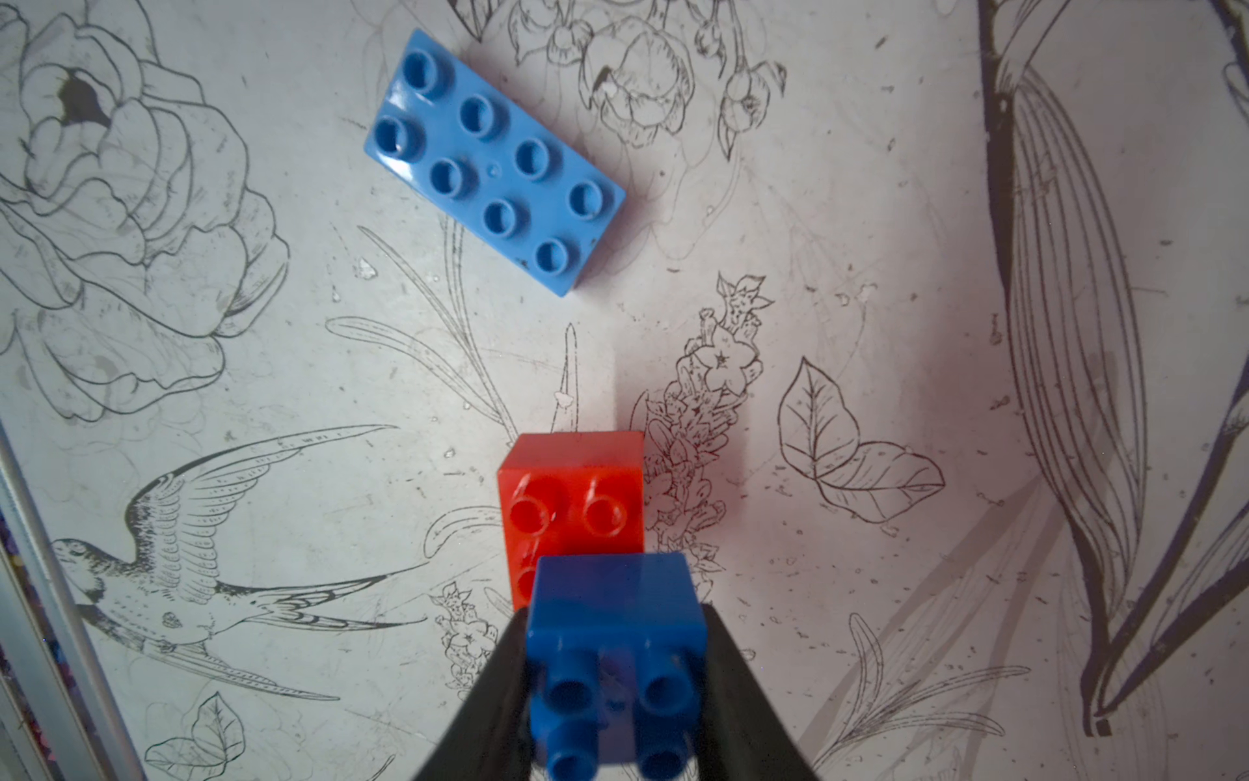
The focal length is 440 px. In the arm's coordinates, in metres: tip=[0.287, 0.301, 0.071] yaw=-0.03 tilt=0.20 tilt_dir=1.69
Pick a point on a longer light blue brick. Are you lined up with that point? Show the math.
Longer light blue brick: at (492, 164)
Spot straight below the gripper: (616, 633)
Error right in the picture ≈ -0.035 m
Error up in the picture ≈ 0.095 m
Picture right, in the arm's axes = (cos(yaw), sin(yaw)) = (cos(-0.03), sin(-0.03)) = (1.000, -0.030)
Picture up, in the arm's axes = (-sin(yaw), cos(yaw)) = (0.030, 1.000)
Move = error right * picture right + error up * picture up = -0.035 * (1.000, -0.030) + 0.095 * (0.030, 1.000) = (-0.032, 0.096) m
New position = tip + move = (0.287, 0.301) + (-0.032, 0.096) = (0.255, 0.397) m
Distance to move = sqrt((-0.032)^2 + 0.096^2) = 0.101 m
Lined up (within 0.02 m)? 0.101 >= 0.02, so no
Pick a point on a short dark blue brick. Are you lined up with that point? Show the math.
Short dark blue brick: at (611, 611)
Spot straight below the gripper: (616, 633)
Error right in the picture ≈ 0.000 m
Error up in the picture ≈ 0.015 m
Picture right, in the arm's axes = (cos(yaw), sin(yaw)) = (cos(-0.03), sin(-0.03)) = (1.000, -0.030)
Picture up, in the arm's axes = (-sin(yaw), cos(yaw)) = (0.030, 1.000)
Move = error right * picture right + error up * picture up = 0.000 * (1.000, -0.030) + 0.015 * (0.030, 1.000) = (0.000, 0.015) m
New position = tip + move = (0.287, 0.301) + (0.000, 0.015) = (0.287, 0.316) m
Distance to move = sqrt(0.000^2 + 0.015^2) = 0.015 m
Lined up (within 0.02 m)? 0.015 < 0.02, so yes
